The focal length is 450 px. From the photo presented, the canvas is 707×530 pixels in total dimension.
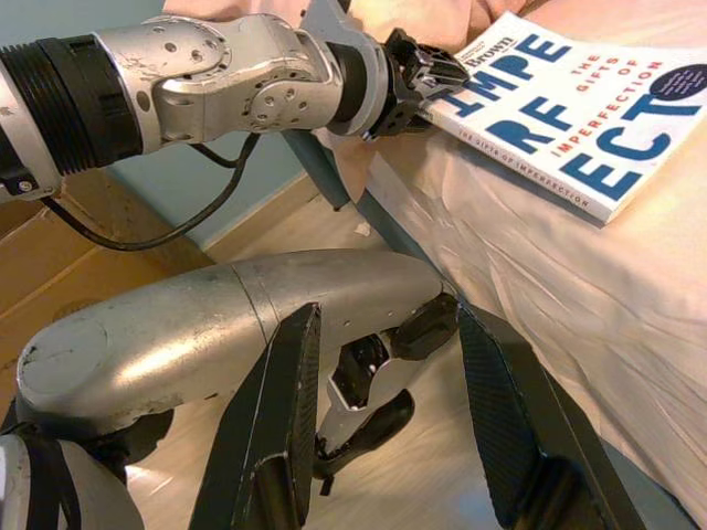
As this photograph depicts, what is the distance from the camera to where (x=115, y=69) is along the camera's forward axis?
0.196 metres

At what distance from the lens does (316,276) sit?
0.370 meters

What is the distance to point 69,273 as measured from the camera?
634mm

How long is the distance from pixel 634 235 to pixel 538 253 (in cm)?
6.1

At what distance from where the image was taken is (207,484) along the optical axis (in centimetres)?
6.6

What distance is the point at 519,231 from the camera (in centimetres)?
32.4

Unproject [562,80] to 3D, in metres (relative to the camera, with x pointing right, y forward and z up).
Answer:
(0.159, 0.343, 0.137)

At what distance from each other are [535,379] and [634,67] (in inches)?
12.83

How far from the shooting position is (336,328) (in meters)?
0.383

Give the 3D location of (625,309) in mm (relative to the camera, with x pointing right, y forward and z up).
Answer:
(158, 262, -30)

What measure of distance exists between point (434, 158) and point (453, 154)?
2.6 cm

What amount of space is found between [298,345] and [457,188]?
1.058ft

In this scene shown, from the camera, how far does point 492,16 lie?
0.408 metres

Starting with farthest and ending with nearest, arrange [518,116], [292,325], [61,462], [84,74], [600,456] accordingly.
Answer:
1. [518,116]
2. [61,462]
3. [84,74]
4. [292,325]
5. [600,456]

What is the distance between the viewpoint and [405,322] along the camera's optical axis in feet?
1.439

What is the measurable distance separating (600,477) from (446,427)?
2.036 feet

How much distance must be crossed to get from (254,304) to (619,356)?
248mm

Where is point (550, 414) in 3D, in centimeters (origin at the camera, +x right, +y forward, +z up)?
(3.2, 7.3, -2.6)

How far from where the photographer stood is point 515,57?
1.244 feet

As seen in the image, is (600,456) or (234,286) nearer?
(600,456)

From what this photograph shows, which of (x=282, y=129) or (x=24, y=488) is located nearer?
(x=24, y=488)

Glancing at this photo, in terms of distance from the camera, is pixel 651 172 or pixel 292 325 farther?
pixel 651 172

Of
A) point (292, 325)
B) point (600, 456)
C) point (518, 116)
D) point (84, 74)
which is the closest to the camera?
point (600, 456)
